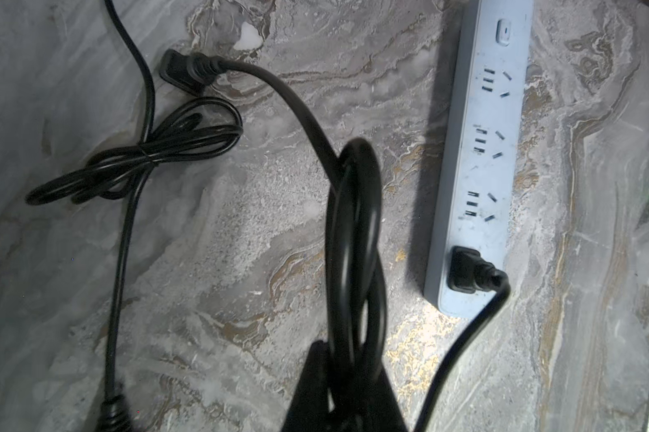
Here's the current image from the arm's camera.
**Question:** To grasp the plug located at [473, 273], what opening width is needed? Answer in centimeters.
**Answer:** 3.1

